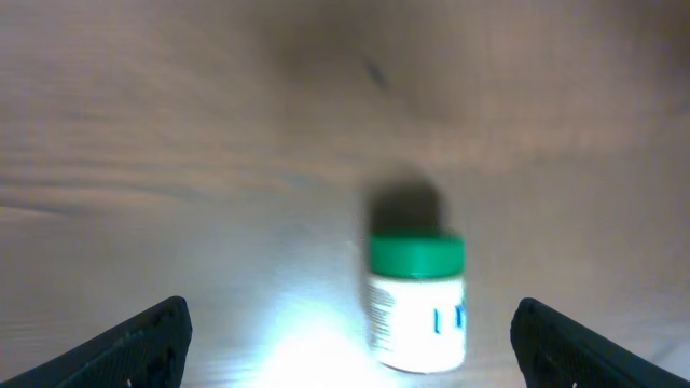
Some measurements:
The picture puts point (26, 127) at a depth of 0.245 metres.
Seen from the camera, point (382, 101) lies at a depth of 0.269 metres.
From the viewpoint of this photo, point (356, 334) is 0.272 metres away.
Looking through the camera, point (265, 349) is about 0.266 metres away.
